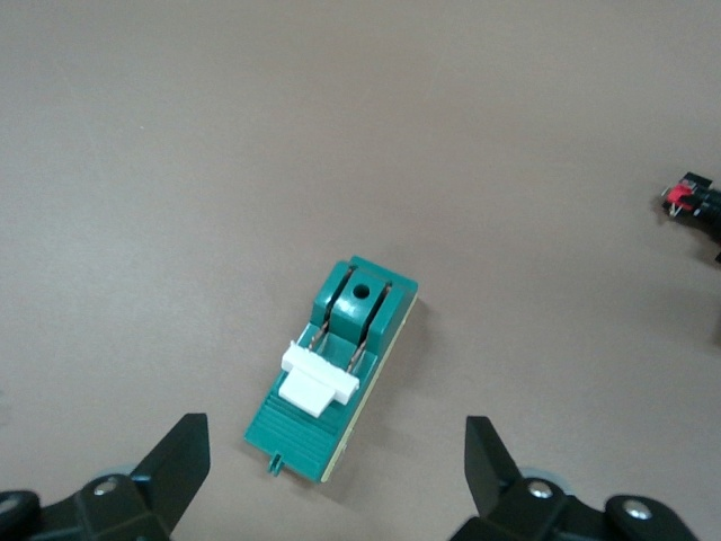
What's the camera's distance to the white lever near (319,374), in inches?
about 8.2 inches
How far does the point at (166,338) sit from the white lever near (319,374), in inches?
about 4.7 inches
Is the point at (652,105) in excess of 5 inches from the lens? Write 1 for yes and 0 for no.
1
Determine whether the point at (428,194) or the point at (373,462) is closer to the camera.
the point at (373,462)
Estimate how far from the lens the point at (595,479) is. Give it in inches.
about 8.9 inches
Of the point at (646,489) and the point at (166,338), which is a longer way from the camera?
the point at (166,338)
